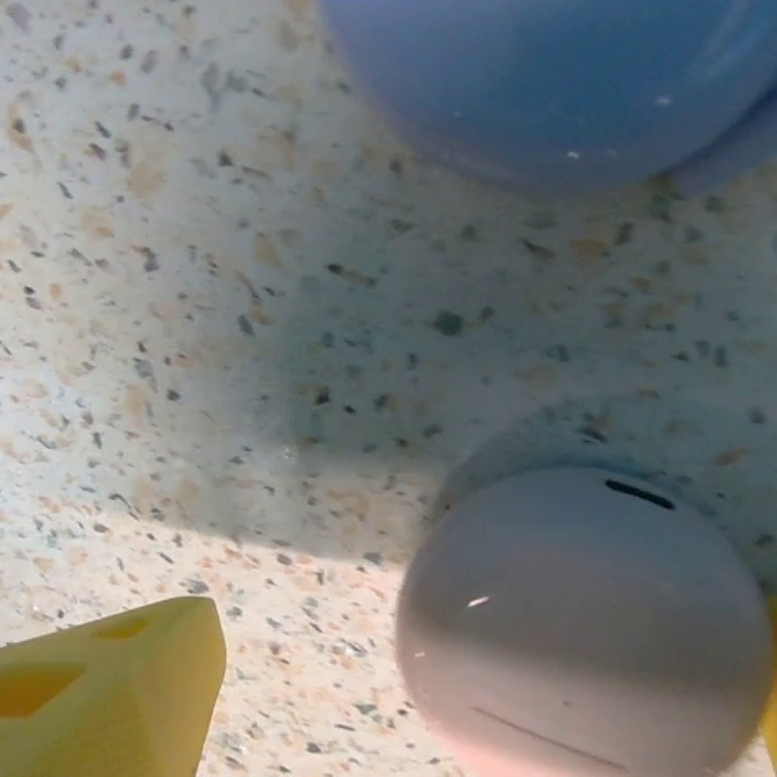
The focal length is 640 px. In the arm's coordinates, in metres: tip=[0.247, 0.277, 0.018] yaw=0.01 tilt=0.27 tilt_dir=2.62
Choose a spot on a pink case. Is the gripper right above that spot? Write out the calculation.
Pink case: pixel (584, 638)
Spot straight below the gripper: (480, 628)
Gap right in the picture: about 0.015 m
Gap up in the picture: about 0.008 m
Picture right, in the arm's axes = (cos(yaw), sin(yaw)) = (cos(0.01), sin(0.01)) = (1.000, 0.010)
Picture up, in the arm's axes = (-sin(yaw), cos(yaw)) = (-0.010, 1.000)
Move = gap right * picture right + gap up * picture up = 0.015 * (1.000, 0.010) + 0.008 * (-0.010, 1.000) = (0.015, 0.008) m
Goal = tip + move = (0.247, 0.277) + (0.015, 0.008) = (0.262, 0.285) m
Length of the move = sqrt(0.015^2 + 0.008^2) = 0.017 m
Lined up (within 0.02 m)? 0.017 < 0.02, so yes
